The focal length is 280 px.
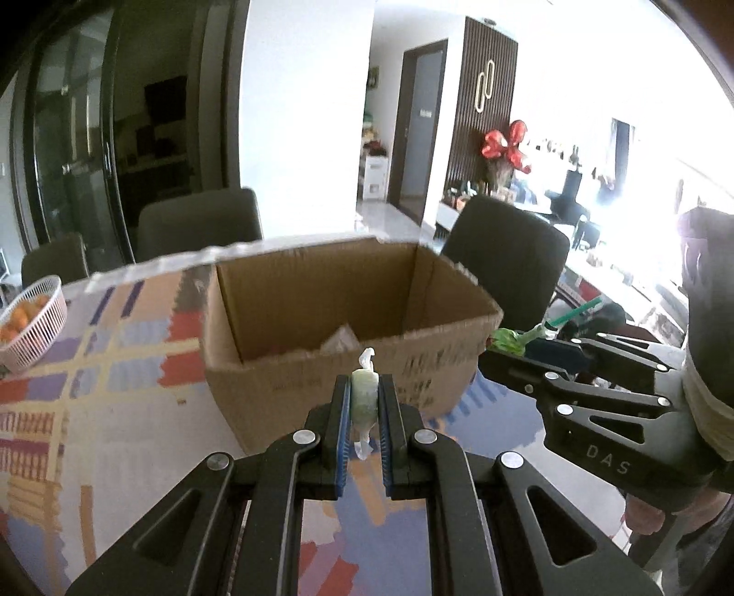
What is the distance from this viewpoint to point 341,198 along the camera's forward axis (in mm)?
1388

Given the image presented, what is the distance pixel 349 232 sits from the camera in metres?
0.70

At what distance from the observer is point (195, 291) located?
1.481 feet

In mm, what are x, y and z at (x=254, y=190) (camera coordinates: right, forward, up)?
(-520, 1189, 583)

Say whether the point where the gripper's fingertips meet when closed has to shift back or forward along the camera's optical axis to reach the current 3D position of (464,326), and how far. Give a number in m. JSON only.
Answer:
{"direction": "forward", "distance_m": 0.065}

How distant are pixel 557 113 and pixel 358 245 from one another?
11.566 ft

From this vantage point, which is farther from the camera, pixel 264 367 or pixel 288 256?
pixel 288 256

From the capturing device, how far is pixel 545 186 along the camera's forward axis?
2765 millimetres

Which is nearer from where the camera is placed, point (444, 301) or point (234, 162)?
point (444, 301)

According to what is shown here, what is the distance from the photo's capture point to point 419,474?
0.06 meters

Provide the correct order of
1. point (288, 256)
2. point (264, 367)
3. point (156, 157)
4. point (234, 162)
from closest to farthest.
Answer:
point (264, 367) → point (288, 256) → point (234, 162) → point (156, 157)

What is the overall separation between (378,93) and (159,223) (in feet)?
12.36

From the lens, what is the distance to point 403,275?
1.089 feet

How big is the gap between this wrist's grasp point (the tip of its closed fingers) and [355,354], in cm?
4.2

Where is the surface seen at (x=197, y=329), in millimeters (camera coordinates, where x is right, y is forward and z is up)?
(-252, 376, -27)

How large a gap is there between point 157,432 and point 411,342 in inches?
11.63

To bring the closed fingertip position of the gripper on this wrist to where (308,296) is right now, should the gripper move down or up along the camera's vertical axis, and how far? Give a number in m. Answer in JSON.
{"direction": "up", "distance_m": 0.052}

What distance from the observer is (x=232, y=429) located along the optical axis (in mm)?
182

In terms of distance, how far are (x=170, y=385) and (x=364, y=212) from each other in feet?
10.04

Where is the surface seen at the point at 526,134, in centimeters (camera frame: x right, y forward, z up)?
(165.6, 209.5, 180.6)

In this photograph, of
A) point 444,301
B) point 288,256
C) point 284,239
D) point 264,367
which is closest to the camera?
point 264,367

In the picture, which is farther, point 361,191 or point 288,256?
point 361,191

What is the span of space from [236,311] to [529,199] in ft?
12.08

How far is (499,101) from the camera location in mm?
1848

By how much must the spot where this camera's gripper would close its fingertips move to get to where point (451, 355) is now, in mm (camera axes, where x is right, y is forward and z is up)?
(69, 82, 1)

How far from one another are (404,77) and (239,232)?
3.27 meters

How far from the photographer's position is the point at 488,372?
0.14 meters
